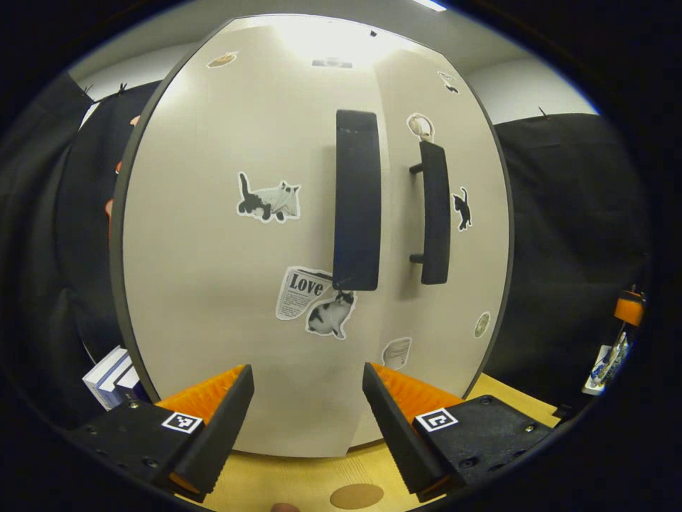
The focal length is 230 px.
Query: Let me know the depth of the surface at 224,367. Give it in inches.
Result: 8.4 inches
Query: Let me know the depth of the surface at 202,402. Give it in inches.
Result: 3.1 inches
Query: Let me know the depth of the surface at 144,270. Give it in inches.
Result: 6.8 inches
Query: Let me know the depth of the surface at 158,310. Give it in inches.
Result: 7.1 inches
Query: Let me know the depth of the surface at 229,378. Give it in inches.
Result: 4.5 inches
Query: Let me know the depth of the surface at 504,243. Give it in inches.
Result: 14.4 inches
